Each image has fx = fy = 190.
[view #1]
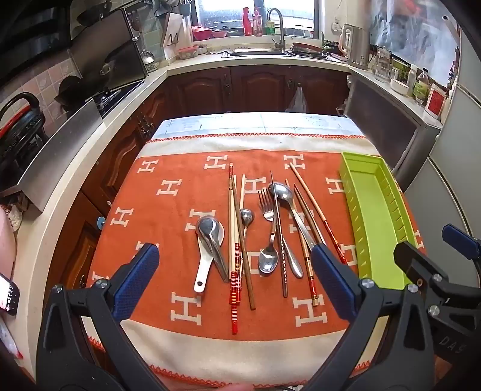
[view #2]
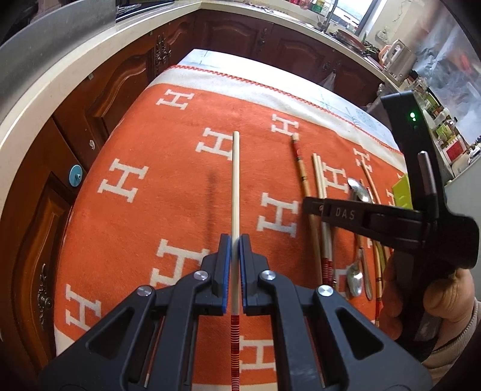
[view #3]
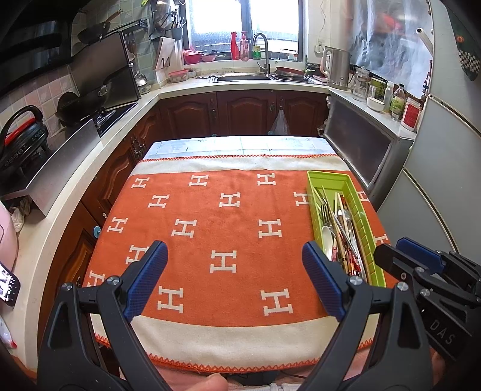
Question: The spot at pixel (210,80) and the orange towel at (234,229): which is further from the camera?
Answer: The spot at pixel (210,80).

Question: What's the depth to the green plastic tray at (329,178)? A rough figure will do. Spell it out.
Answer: Forty-two centimetres.

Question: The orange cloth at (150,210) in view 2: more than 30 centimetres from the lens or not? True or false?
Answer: False.

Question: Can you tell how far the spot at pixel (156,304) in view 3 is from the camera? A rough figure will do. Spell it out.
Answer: Twenty-five centimetres.

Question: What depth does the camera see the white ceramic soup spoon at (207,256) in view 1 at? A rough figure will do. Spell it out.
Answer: Twenty-six centimetres.

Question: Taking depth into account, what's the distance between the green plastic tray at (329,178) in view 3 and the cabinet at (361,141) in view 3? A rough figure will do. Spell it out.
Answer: Fifty-nine centimetres.

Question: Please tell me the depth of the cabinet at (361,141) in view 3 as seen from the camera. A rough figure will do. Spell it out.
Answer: Seventy-eight centimetres.

